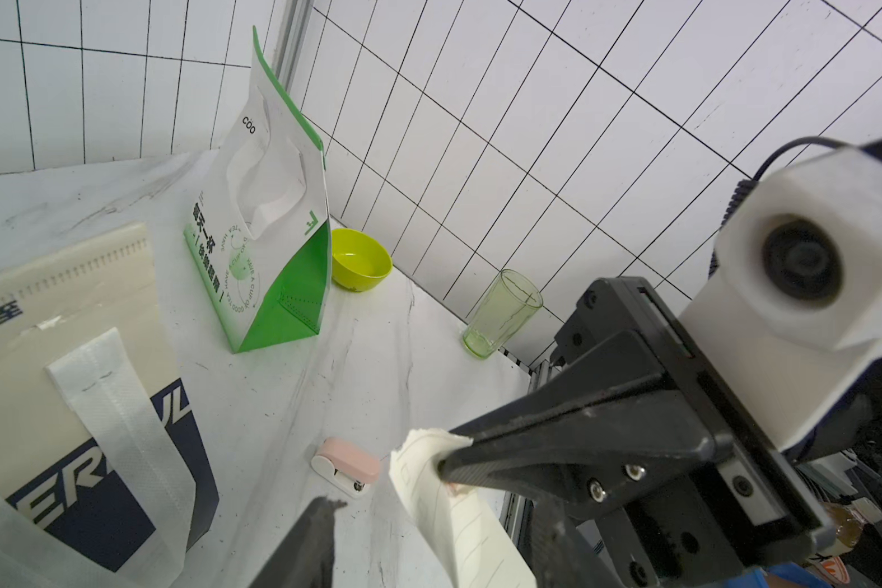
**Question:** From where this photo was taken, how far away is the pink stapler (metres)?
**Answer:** about 0.380 meters

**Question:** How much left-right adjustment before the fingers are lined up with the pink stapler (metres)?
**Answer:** 0.080 meters left

